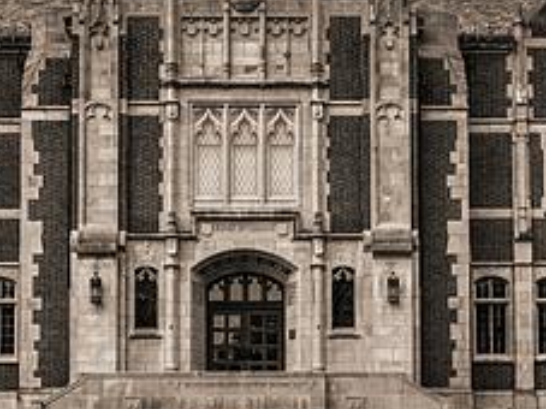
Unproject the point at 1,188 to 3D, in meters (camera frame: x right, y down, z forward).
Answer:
(-6.02, -0.35, 56.40)

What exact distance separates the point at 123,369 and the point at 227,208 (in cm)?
412

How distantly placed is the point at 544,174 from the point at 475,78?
2630 mm

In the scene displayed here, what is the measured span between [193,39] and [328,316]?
263 inches

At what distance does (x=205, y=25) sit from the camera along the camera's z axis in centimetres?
5546

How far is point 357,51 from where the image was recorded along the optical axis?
183 feet

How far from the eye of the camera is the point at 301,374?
165 ft

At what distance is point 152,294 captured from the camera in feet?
180

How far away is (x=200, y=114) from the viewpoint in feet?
182

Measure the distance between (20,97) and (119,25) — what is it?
9.89ft

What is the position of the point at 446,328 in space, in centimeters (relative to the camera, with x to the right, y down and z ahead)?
(377, 269, 5574)

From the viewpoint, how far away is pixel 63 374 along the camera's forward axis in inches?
2196

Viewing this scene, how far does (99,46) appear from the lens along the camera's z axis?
55.1 meters

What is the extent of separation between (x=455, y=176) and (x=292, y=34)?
15.5 feet

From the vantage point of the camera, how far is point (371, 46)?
5533 cm

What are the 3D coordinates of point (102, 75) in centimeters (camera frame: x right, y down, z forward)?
(-370, -278, 5502)

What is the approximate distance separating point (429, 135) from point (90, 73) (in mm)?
7541

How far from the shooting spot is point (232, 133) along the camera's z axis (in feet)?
182
